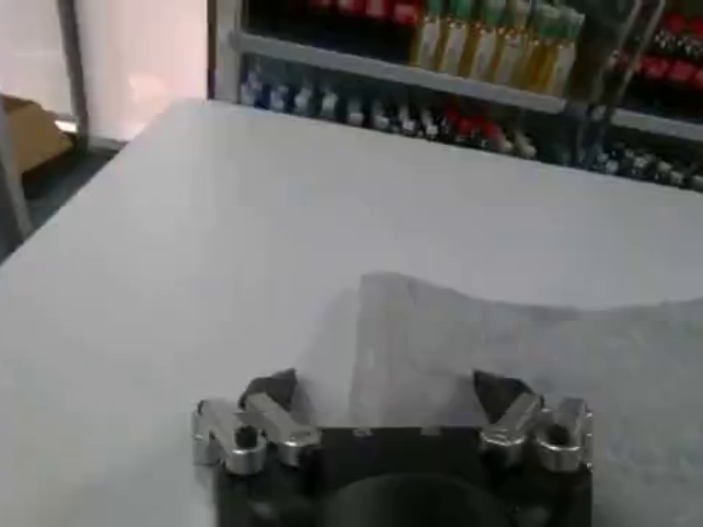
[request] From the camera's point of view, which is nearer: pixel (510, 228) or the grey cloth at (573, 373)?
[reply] the grey cloth at (573, 373)
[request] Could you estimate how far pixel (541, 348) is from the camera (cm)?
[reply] 28 centimetres
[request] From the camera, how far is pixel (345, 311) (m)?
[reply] 0.29 metres
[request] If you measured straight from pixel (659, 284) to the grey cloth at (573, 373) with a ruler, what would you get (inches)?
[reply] 7 inches
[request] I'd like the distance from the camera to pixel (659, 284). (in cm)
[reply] 39 centimetres
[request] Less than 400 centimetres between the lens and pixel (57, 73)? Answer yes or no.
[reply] yes
